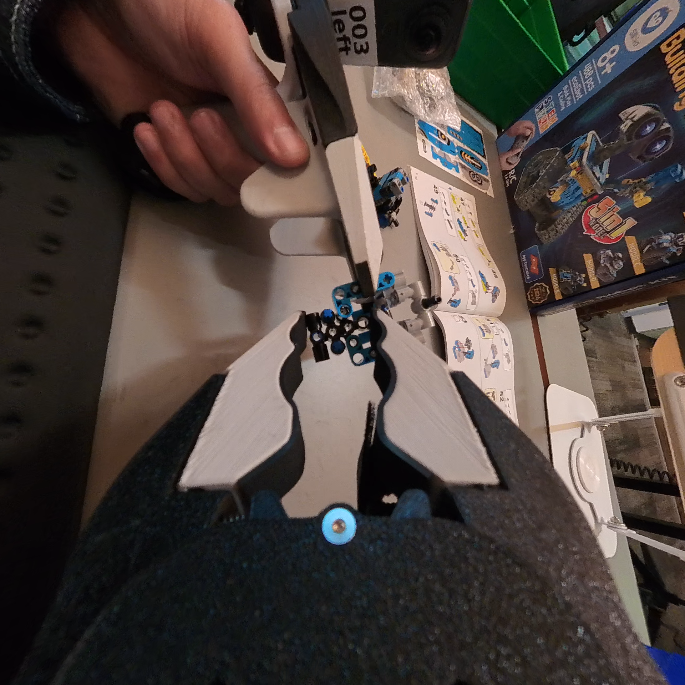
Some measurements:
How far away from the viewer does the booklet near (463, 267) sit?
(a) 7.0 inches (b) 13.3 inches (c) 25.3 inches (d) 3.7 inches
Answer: b
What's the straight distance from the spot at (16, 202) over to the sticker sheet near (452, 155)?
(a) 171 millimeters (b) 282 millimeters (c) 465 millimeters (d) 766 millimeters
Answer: c
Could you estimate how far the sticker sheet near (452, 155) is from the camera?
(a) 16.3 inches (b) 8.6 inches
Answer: a
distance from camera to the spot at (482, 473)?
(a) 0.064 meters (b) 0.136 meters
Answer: a
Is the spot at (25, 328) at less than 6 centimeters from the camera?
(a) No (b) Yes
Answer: a
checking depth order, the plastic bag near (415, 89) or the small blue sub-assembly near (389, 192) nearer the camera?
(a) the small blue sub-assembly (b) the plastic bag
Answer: a
